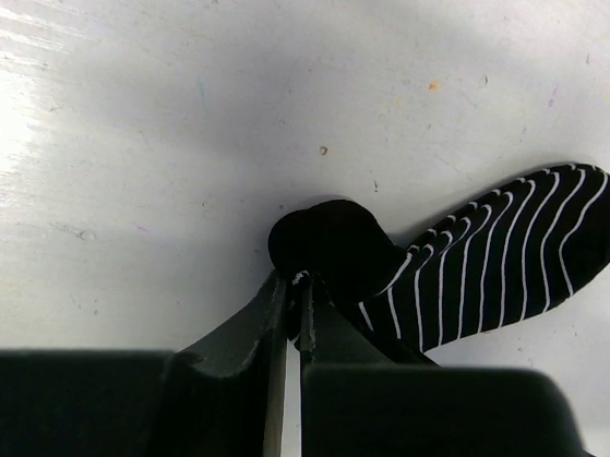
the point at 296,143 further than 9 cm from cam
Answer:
yes
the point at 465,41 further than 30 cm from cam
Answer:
no
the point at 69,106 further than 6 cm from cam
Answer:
yes
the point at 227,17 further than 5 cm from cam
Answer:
yes
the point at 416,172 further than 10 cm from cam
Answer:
yes
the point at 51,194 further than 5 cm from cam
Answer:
yes
